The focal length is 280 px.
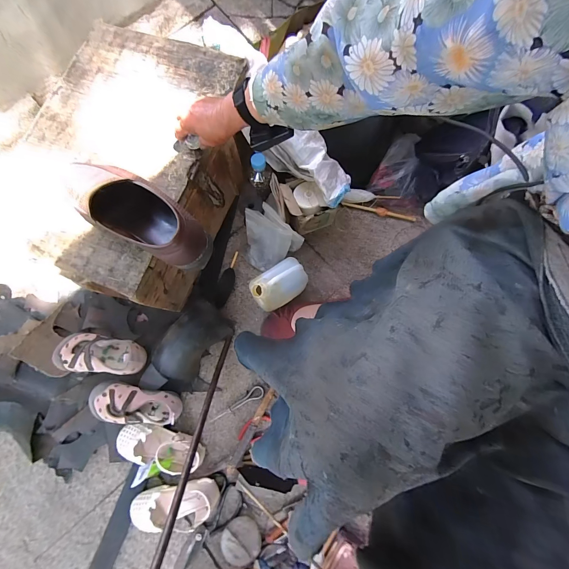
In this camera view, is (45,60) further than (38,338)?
Yes

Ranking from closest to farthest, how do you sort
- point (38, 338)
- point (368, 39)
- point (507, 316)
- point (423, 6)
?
1. point (423, 6)
2. point (368, 39)
3. point (507, 316)
4. point (38, 338)

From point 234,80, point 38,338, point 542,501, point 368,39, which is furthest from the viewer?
point 38,338

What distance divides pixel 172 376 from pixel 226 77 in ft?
2.010

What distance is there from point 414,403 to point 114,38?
0.808 m

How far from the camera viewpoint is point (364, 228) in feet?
2.381

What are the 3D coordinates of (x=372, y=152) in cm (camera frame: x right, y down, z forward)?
(21.9, -33.1, 69.6)

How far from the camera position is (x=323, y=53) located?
261 millimetres

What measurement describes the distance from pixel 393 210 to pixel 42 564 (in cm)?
109.2

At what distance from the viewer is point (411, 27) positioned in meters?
0.197

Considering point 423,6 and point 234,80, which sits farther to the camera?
point 234,80

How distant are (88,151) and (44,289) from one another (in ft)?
1.292

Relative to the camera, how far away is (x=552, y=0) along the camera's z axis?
139mm

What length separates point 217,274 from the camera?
2.281ft

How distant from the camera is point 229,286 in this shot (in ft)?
2.275

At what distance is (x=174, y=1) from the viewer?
0.777 metres

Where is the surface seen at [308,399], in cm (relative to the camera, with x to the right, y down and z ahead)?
(2.2, 10.5, 26.8)

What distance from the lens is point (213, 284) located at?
26.94 inches

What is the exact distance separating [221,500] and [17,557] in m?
0.437

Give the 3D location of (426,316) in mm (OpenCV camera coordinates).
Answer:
(133, 29, 270)

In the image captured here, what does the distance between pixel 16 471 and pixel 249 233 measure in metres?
0.731

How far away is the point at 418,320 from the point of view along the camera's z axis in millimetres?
272

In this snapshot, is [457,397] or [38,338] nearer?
[457,397]
